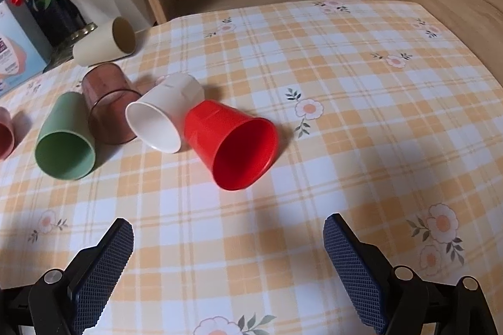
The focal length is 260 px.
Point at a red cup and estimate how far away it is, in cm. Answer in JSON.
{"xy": [229, 159], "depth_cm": 22.6}
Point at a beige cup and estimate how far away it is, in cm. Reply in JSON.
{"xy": [113, 41], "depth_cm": 35.5}
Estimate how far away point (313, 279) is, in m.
0.17
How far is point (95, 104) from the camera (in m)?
0.23
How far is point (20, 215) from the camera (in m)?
0.26
